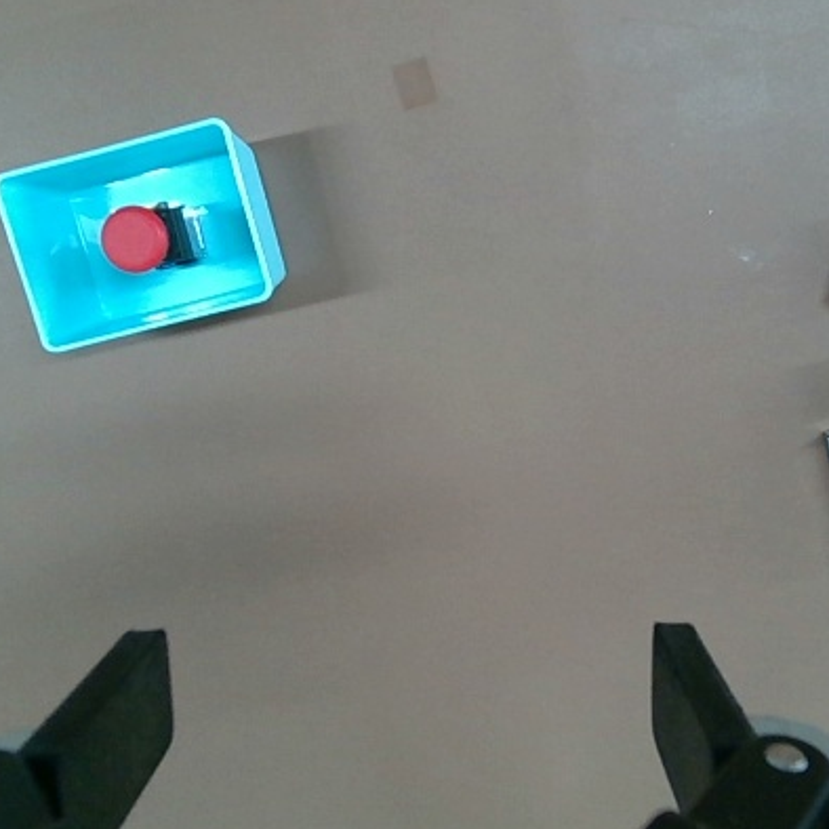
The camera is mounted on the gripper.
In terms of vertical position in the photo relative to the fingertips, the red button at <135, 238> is further up.
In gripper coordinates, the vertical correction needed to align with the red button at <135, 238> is 9 centimetres up.
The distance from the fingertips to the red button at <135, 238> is 37 centimetres.
